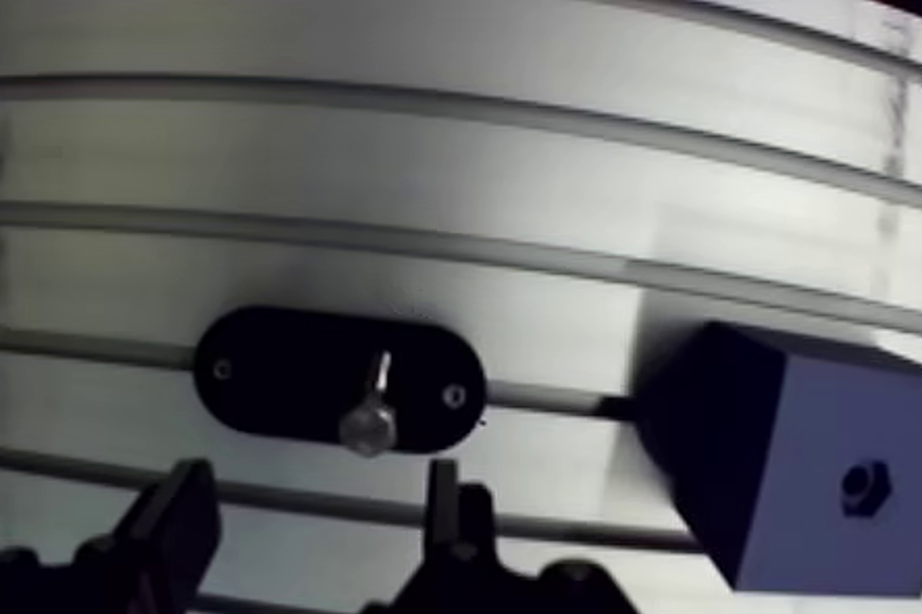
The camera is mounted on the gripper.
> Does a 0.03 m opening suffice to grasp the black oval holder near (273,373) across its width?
Nope.
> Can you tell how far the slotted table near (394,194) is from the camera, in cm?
26.8
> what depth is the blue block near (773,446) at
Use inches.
8.6
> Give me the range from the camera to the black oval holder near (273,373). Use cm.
27.2
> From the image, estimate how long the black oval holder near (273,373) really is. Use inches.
4.1
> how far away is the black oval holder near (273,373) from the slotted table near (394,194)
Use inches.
2.9
